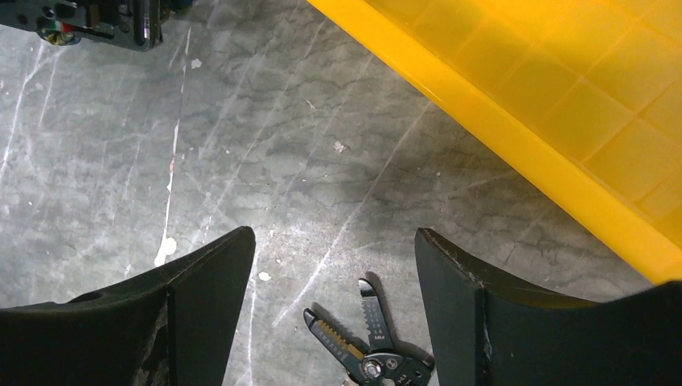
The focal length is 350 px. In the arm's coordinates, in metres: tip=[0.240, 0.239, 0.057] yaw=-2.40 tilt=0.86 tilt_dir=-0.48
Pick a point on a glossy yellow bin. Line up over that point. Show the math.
Glossy yellow bin: at (552, 72)
Going straight down, the gripper lands at: (369, 219)
Gap right in the image ≈ 0.086 m
Gap up in the image ≈ 0.072 m
Image right, in the arm's axes = (cos(yaw), sin(yaw)) = (cos(-2.40), sin(-2.40)) = (-0.737, -0.675)
Image up, in the arm's axes = (-sin(yaw), cos(yaw)) = (0.675, -0.737)
Move = gap right * image right + gap up * image up = 0.086 * (-0.737, -0.675) + 0.072 * (0.675, -0.737) = (-0.015, -0.111) m
Goal = tip + move = (0.240, 0.239) + (-0.015, -0.111) = (0.225, 0.128) m
Distance to move = sqrt((-0.015)^2 + (-0.111)^2) = 0.112 m
Already lined up (within 0.02 m)? 0.112 >= 0.02, so no
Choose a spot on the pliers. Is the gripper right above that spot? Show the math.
Pliers: at (377, 365)
Going straight down, the gripper lands at: (369, 219)
Gap right in the image ≈ 0.008 m
Gap up in the image ≈ -0.079 m
Image right, in the arm's axes = (cos(yaw), sin(yaw)) = (cos(-2.40), sin(-2.40)) = (-0.737, -0.675)
Image up, in the arm's axes = (-sin(yaw), cos(yaw)) = (0.675, -0.737)
Move = gap right * image right + gap up * image up = 0.008 * (-0.737, -0.675) + (-0.079) * (0.675, -0.737) = (-0.059, 0.053) m
Goal = tip + move = (0.240, 0.239) + (-0.059, 0.053) = (0.181, 0.292) m
Distance to move = sqrt((-0.059)^2 + 0.053^2) = 0.079 m
Lined up (within 0.02 m)? 0.079 >= 0.02, so no
